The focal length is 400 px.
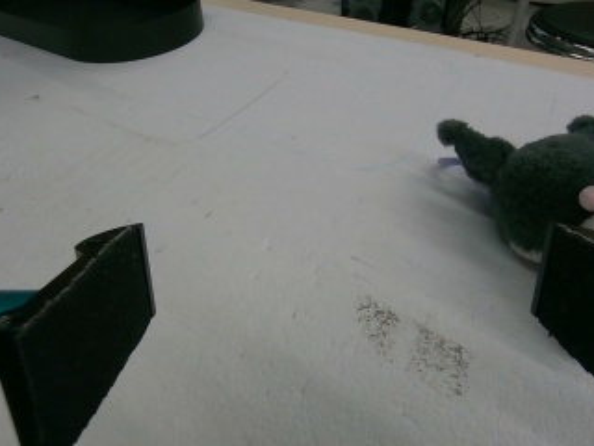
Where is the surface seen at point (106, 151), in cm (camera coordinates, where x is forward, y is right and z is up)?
(27.4, -12.9, 4.9)

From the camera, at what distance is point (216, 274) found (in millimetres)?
197

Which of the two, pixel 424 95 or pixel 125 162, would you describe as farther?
pixel 424 95

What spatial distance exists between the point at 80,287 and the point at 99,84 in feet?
1.105

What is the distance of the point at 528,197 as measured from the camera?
172 millimetres

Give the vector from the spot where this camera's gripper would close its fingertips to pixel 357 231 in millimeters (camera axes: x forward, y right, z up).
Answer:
(101, 23, 2)

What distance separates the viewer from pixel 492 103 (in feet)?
0.980

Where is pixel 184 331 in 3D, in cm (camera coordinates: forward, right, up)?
(17.5, -4.9, -4.7)

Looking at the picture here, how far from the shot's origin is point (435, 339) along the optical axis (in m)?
0.169

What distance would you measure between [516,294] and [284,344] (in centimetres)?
10.7

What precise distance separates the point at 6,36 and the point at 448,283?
1.677 feet

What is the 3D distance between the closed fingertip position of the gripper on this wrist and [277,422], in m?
0.077

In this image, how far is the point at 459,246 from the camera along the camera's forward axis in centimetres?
20.4

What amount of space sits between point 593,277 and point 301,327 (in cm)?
11.8

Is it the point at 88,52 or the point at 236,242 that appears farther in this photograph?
the point at 88,52

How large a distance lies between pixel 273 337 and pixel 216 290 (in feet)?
0.122

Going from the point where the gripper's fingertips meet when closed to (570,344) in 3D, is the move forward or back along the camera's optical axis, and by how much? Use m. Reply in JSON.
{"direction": "back", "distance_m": 0.031}

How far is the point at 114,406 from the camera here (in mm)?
154

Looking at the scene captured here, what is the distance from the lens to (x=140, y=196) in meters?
0.239

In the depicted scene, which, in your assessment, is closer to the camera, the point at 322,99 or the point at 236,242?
the point at 236,242

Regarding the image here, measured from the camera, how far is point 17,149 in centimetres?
27.9

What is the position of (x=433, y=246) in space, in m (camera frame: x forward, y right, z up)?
(0.204, 0.069, -0.012)

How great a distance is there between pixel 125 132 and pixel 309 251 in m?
0.174

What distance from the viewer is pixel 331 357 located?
165 mm

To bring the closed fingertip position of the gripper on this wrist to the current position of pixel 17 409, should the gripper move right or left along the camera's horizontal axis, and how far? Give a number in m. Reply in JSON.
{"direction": "left", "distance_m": 0.049}

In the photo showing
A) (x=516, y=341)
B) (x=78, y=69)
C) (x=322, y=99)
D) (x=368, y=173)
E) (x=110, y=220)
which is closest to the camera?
(x=516, y=341)

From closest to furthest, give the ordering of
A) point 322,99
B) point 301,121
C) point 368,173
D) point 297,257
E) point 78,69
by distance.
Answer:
1. point 297,257
2. point 368,173
3. point 301,121
4. point 322,99
5. point 78,69
